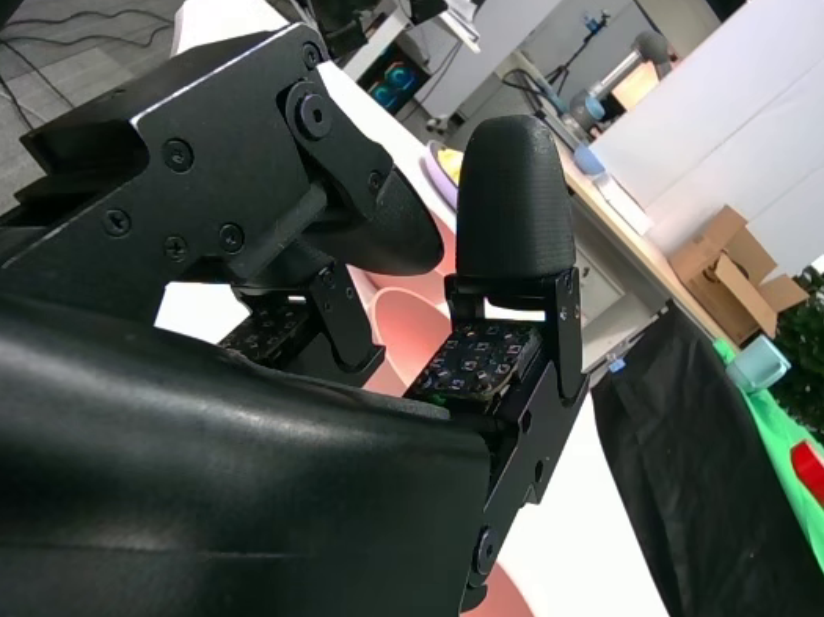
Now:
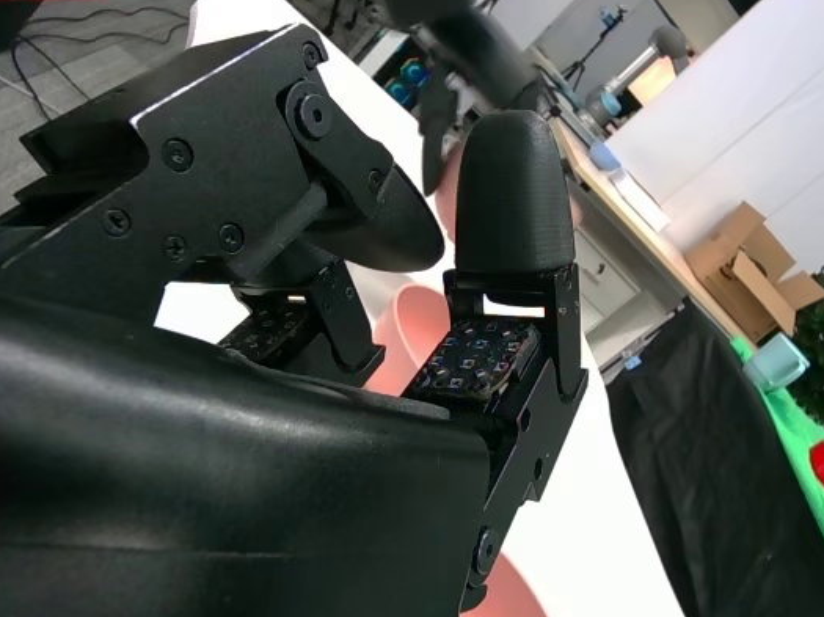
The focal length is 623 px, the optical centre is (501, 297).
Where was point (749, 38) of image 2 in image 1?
[731, 44]
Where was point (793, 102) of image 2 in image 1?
[774, 107]
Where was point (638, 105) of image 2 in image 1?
[621, 110]
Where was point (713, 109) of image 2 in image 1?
[695, 113]
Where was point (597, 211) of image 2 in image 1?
[581, 214]
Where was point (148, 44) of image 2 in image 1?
[129, 47]
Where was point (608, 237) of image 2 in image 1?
[592, 241]
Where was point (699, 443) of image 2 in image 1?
[683, 444]
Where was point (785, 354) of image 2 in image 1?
[767, 355]
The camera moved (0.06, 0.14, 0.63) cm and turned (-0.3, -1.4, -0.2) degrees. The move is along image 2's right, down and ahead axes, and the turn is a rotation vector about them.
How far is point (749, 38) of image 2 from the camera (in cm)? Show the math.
Same point in image 1: (731, 44)
Lens distortion: small
Corrected for the turn = (731, 44) rotated by (0.3, 1.4, 0.2) degrees = (750, 39)
Shift in x = 750 - 749 = 1 px, too small to triangulate
Estimated depth ~ 204.9 cm
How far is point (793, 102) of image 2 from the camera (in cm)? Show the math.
Same point in image 1: (774, 107)
Lens distortion: small
Corrected for the turn = (774, 107) rotated by (0.3, 1.4, 0.2) degrees = (793, 102)
Shift in x = 793 - 793 = 0 px, too small to triangulate
Estimated depth ~ 213.8 cm
